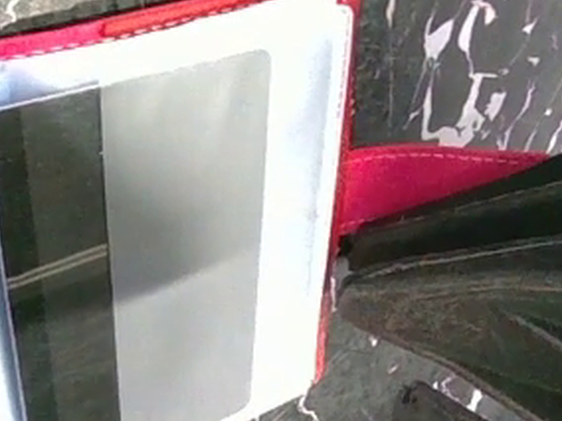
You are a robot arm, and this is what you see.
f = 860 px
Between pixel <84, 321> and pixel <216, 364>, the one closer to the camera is pixel <84, 321>.
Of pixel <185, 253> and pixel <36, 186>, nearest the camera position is pixel <36, 186>.
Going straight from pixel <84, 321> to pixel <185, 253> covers 0.9 in.
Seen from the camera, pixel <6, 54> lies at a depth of 5.1 in.
